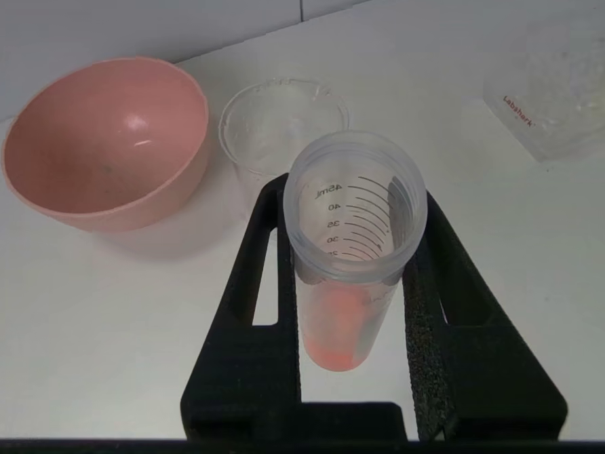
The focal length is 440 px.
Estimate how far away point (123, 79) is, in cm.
36.2
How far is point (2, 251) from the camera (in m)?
0.361
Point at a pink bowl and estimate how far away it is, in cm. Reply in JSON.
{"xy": [106, 149], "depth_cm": 38.1}
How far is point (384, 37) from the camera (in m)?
0.461
